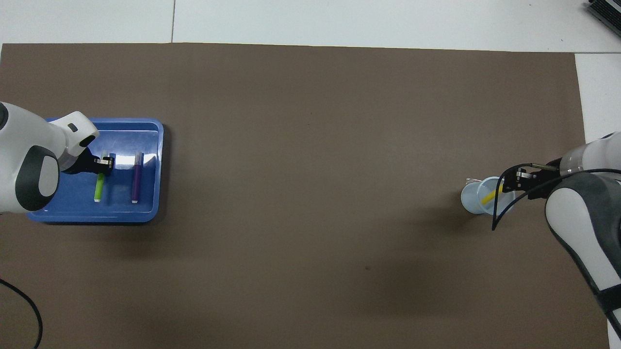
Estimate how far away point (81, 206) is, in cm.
85.6
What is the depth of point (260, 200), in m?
0.875
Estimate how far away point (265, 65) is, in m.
0.928
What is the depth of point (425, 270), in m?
0.851
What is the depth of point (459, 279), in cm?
85.1
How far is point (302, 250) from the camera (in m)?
0.855
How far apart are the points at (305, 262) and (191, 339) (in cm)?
33.3
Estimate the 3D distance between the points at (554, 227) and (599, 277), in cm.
7.8
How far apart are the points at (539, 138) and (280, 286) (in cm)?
79.4
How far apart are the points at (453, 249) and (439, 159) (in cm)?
23.8
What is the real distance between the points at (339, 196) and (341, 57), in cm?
39.1
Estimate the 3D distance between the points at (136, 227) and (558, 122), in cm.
116.2
